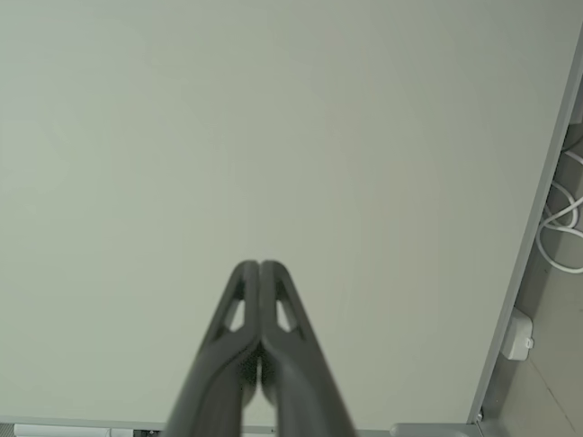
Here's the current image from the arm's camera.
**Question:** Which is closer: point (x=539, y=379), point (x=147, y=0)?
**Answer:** point (x=147, y=0)

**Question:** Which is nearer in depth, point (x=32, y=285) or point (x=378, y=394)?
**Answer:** point (x=32, y=285)

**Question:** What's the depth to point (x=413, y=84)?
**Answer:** 26.8 inches

